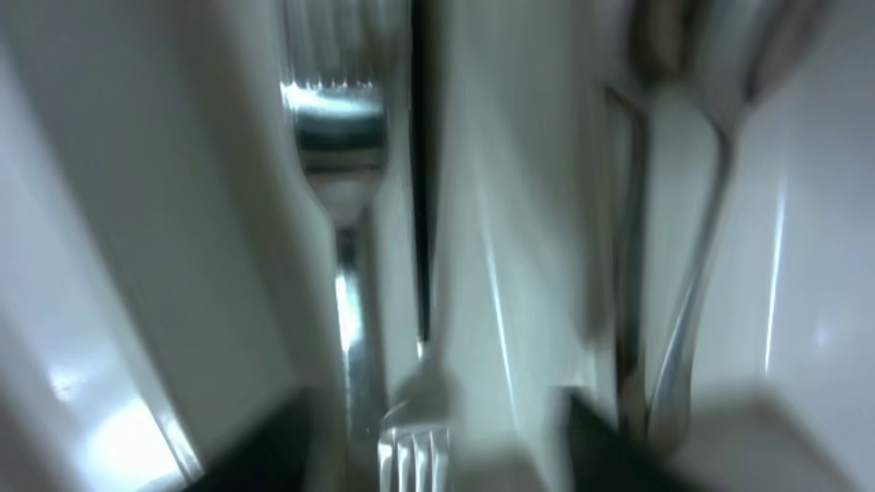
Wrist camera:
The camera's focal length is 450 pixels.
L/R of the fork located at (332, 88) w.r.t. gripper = left
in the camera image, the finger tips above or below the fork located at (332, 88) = below
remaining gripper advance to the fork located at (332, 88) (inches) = 1.9
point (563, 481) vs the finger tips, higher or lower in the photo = lower
